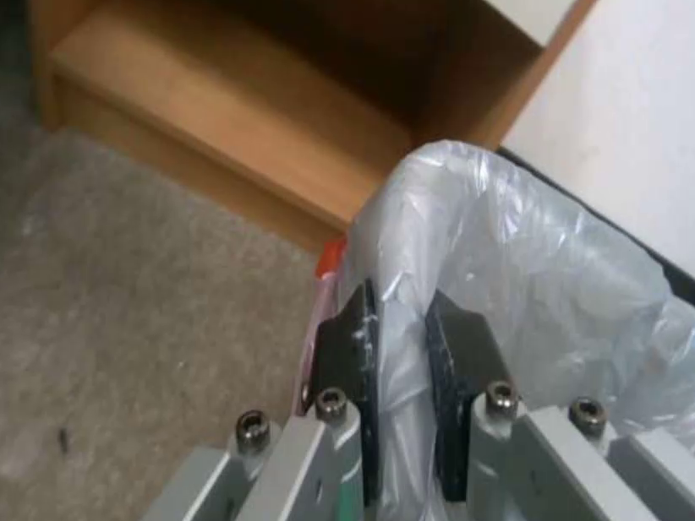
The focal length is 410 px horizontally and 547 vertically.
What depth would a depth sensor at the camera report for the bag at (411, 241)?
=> approximately 14.9 cm
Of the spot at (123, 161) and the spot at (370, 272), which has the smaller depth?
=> the spot at (370, 272)
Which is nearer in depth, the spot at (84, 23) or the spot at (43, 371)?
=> the spot at (43, 371)
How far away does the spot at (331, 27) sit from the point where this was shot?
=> approximately 61.7 cm
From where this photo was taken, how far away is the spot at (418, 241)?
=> approximately 14.9 cm
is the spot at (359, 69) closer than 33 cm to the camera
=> no
